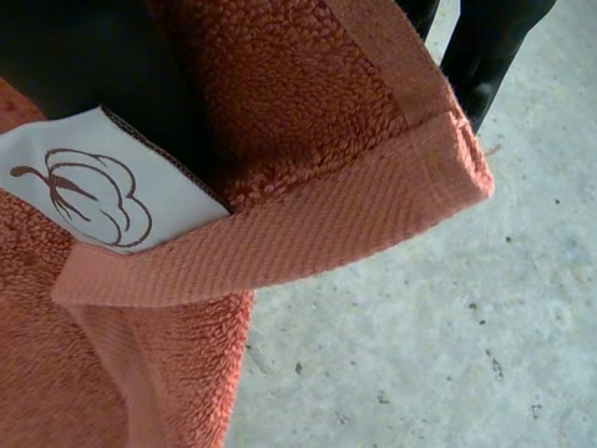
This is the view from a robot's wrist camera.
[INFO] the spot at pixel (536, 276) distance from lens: 73.2 cm
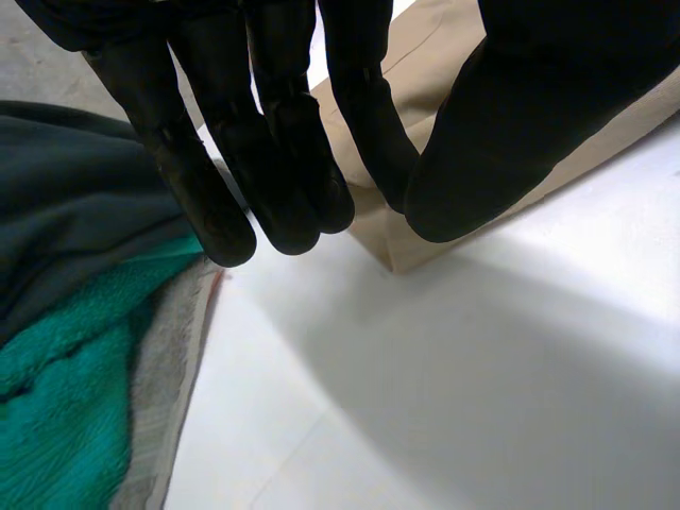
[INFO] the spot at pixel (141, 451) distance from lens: 20.0 cm
